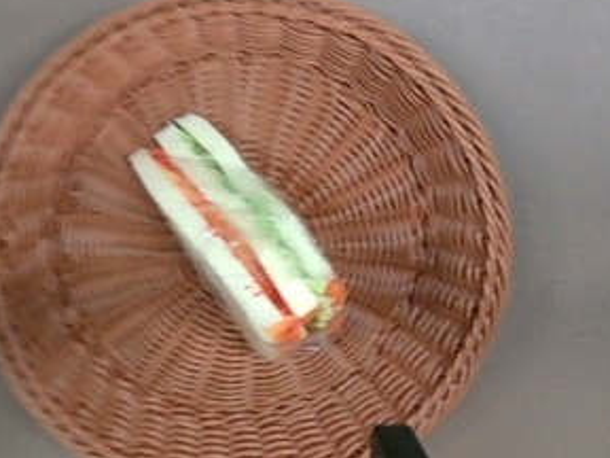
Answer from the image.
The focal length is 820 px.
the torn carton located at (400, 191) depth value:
not found
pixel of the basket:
(79, 323)
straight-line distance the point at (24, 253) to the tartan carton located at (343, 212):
not in this picture
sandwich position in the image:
(240, 234)
